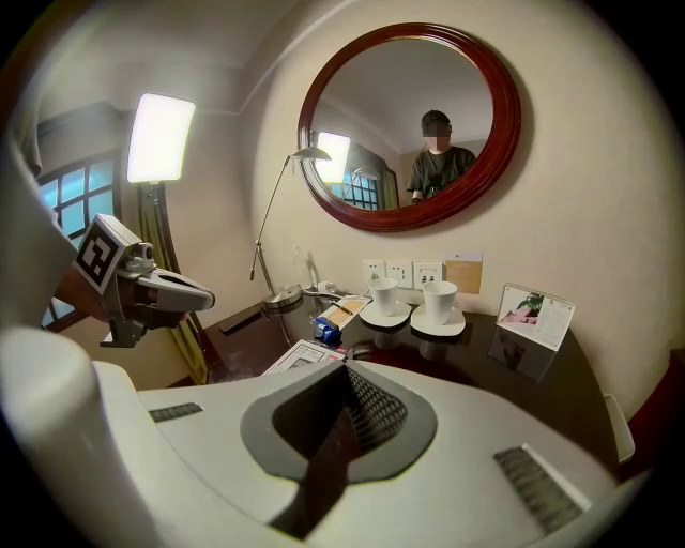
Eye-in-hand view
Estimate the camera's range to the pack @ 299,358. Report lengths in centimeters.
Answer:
30.3 centimetres or so.
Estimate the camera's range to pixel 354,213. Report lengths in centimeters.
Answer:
54.0 centimetres or so.
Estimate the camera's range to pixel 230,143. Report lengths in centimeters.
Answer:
90.8 centimetres or so.
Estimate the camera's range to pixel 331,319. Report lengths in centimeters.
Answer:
49.5 centimetres or so.
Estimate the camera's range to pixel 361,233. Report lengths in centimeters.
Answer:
57.0 centimetres or so.
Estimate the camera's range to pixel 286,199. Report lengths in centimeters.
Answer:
78.2 centimetres or so.
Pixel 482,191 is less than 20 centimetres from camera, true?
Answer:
no
